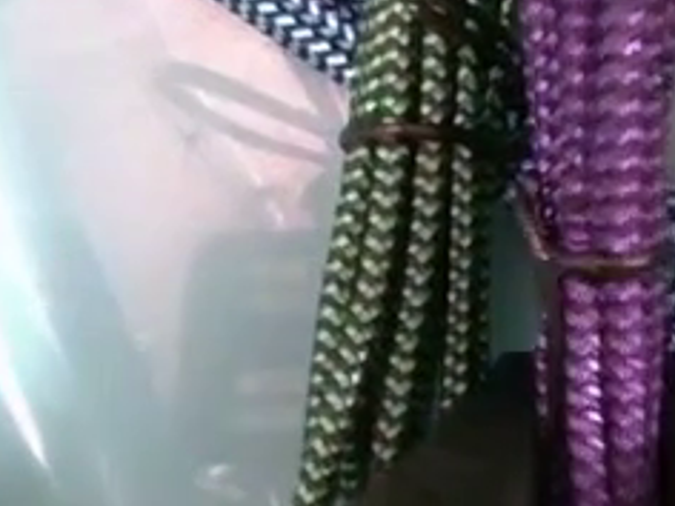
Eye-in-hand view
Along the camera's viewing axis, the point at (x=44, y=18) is 117 millimetres out.
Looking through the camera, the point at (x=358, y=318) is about 98 millimetres away.
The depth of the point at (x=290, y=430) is 119 millimetres.
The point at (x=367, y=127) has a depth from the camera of 97 millimetres.
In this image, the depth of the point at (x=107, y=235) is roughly 121 millimetres.
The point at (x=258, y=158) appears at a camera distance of 115 millimetres.
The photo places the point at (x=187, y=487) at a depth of 123 millimetres.
